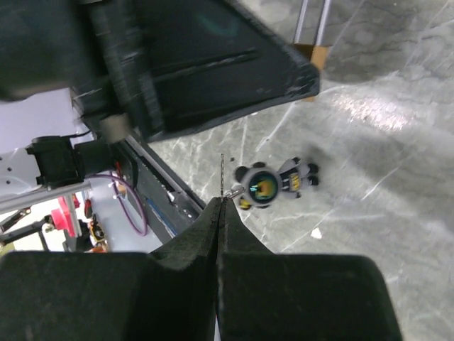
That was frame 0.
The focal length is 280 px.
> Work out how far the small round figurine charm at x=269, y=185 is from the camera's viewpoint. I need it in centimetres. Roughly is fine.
17 centimeters
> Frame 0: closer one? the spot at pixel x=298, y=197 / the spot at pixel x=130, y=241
The spot at pixel x=298, y=197
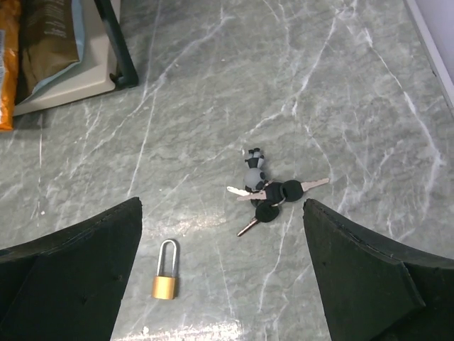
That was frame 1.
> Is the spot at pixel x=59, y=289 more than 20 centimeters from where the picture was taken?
No
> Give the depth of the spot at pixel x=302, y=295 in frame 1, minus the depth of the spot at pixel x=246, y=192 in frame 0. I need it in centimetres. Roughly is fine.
16 centimeters
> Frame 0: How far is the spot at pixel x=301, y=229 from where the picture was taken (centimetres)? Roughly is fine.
22 centimeters
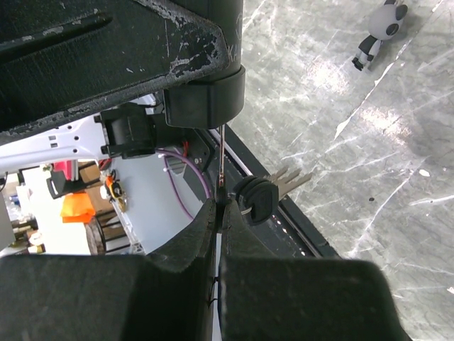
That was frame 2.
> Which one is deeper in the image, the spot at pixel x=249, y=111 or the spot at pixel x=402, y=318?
The spot at pixel x=249, y=111
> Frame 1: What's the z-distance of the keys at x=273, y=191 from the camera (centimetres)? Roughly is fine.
35 centimeters
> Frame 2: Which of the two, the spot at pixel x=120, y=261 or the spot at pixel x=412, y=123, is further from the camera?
The spot at pixel x=412, y=123
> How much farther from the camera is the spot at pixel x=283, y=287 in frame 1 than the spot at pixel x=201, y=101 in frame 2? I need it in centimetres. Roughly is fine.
23 centimeters
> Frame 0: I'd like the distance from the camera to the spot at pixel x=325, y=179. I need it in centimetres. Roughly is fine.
19 centimeters
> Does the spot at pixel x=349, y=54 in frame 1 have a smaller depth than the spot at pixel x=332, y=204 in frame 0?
No
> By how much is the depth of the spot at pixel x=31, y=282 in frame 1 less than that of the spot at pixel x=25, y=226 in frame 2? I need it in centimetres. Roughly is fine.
226 centimeters
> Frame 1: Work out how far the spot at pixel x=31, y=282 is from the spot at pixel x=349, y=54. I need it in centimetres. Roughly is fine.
43 centimeters
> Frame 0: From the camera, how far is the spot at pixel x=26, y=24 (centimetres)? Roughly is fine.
9 centimeters
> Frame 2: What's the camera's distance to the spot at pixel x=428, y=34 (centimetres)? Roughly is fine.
22 centimeters
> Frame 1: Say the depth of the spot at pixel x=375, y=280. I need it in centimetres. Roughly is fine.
7 centimeters
